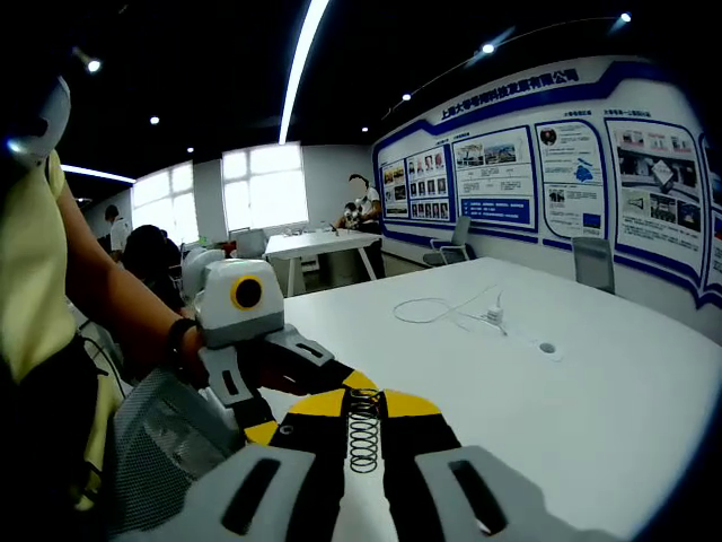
Input: Is the separation between the spot at (463, 316) and the camera under 0.37m? (yes/no)
Output: No.
Input: depth of the spot at (510, 234)
Round it.
Output: About 2.2m.
Input: what depth is the spot at (502, 131) at
Round it.
Output: About 1.9m.
Input: Tell me the distance between the spot at (502, 131) and the spot at (399, 270). Round it.
Output: About 2.9m.
Input: How far is the spot at (463, 316) to the spot at (456, 228)? Round it.
Output: About 2.4m.
